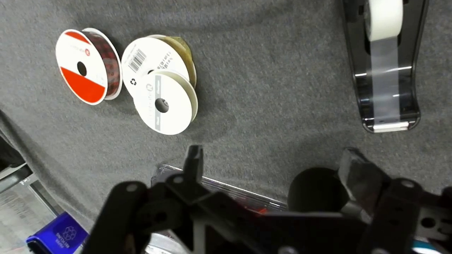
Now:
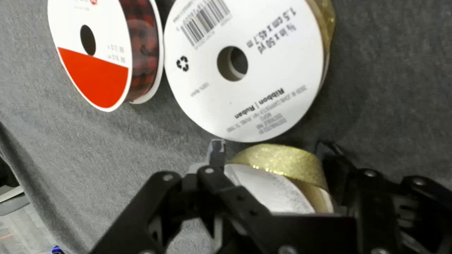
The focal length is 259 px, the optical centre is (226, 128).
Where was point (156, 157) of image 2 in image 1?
[119, 125]
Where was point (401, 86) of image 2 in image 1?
[219, 82]
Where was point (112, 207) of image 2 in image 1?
[92, 162]
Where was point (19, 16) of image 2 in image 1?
[24, 45]
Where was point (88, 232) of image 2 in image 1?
[75, 185]
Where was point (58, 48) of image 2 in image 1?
[60, 67]
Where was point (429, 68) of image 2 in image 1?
[226, 75]
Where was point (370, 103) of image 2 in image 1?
[211, 89]
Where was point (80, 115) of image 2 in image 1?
[68, 103]
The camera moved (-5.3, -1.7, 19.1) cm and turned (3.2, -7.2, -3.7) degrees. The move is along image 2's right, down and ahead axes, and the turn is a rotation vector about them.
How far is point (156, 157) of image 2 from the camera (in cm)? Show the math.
Same point in image 1: (119, 125)
Lens distortion: small
Corrected for the turn = (119, 125) rotated by (-3.2, 7.2, 3.7) degrees = (155, 134)
Shift in y = 134 - 157 = -23 px
Pixels from centre = 134 - 128 = 6 px
Depth = (focal length * move down - pixels from centre * move ahead) / shift = (259 * (-1.7) - 6 * 19.1) / (-23) = (-440.3 - 114.6) / (-23) = -554.9 / (-23) = 24.1 cm
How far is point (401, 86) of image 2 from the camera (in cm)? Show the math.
Same point in image 1: (219, 82)
Lens distortion: small
Corrected for the turn = (219, 82) rotated by (-3.2, 7.2, 3.7) degrees = (254, 97)
Shift in x = 254 - 401 = -147 px
Pixels from centre = 254 - 226 = 28 px
Depth = (focal length * move right - pixels from centre * move ahead) / shift = (259 * (-5.3) - 28 * 19.1) / (-147) = (-1372.7 - 534.8) / (-147) = -1907.5 / (-147) = 13.0 cm
